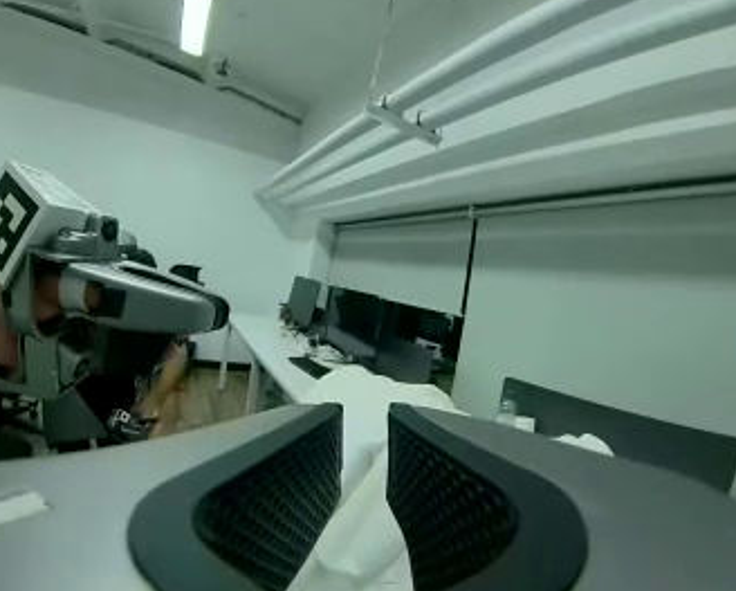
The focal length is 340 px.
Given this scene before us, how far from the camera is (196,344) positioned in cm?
323.2

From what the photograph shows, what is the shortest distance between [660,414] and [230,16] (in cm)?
363.3

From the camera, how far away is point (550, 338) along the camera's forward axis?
134.8 centimetres

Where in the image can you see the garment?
(357, 544)

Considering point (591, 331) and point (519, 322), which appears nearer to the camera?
point (591, 331)

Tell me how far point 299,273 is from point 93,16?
3.25m

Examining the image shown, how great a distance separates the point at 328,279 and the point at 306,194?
2.703ft

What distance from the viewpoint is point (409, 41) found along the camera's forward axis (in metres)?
1.96

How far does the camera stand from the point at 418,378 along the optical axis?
1.58 metres

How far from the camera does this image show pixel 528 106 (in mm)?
1206

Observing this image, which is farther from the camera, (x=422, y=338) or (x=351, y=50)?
(x=351, y=50)

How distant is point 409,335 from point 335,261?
135.4cm

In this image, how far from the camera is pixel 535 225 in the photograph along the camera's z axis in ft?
4.74

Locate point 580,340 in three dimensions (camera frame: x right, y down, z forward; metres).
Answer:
(0.843, 0.198, 1.239)

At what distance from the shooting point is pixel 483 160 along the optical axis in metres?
1.53

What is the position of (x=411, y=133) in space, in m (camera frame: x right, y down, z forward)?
(0.196, -0.709, 1.376)

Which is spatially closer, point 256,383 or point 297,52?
point 256,383

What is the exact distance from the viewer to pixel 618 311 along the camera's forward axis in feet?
3.67
